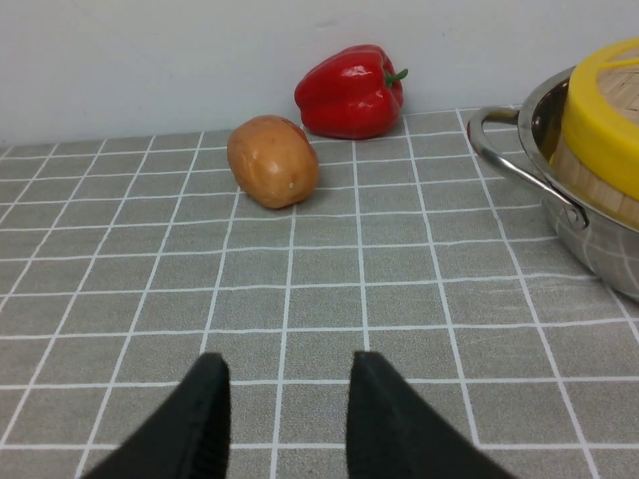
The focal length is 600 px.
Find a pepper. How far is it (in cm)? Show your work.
Pixel: (349, 92)
Opposite edges: (298, 84), (403, 97)
Span in the image = √((403 − 298)² + (97 − 84)²) = 106 px
True span ≈ 8.7 cm
Depth = focal length × true span ÷ span in the image = 600 × 8.7 ÷ 106 = 49.2 cm
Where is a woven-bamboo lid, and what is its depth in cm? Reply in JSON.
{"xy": [633, 98], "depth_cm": 31.7}
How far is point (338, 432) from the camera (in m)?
0.278
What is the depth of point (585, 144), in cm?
31.3
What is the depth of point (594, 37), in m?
0.503
